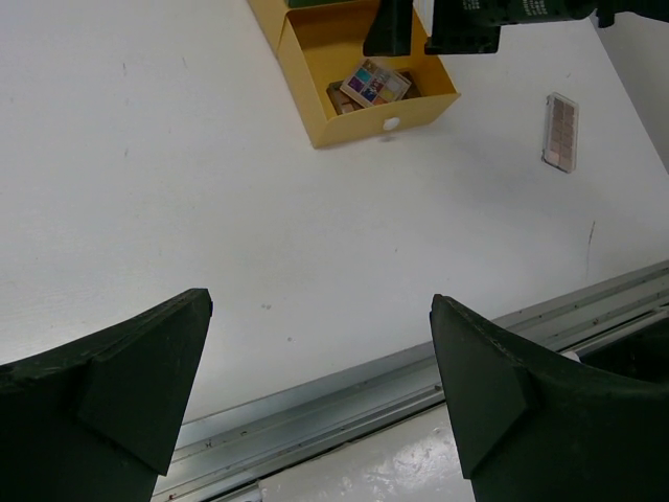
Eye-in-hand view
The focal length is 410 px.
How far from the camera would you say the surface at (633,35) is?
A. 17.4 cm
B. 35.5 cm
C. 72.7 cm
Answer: C. 72.7 cm
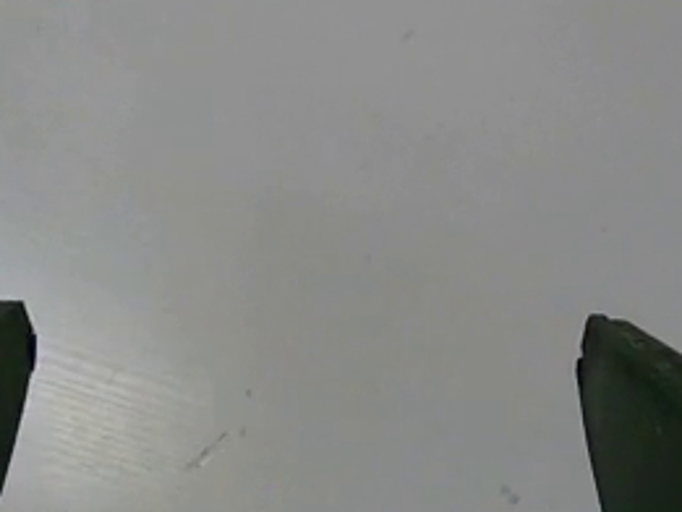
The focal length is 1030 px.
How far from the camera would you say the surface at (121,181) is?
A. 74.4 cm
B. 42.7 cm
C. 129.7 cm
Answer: B. 42.7 cm
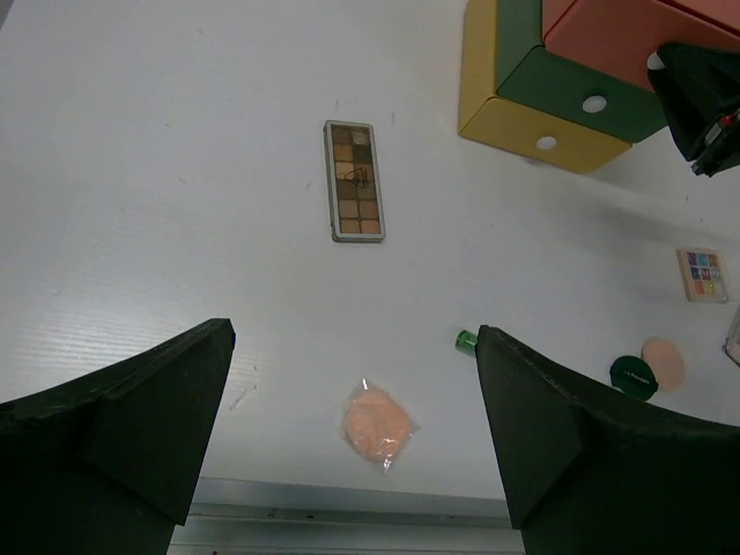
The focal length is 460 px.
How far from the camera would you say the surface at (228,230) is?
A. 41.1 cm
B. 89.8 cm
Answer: A. 41.1 cm
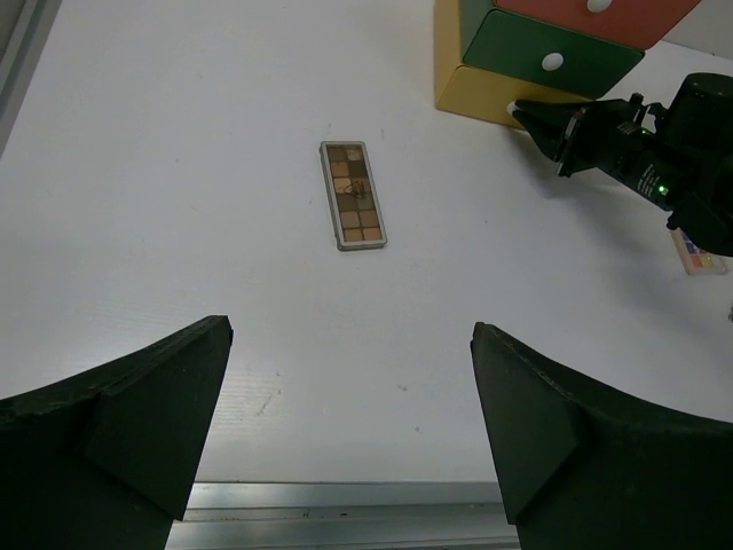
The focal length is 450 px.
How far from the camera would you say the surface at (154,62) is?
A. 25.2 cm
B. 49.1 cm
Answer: B. 49.1 cm
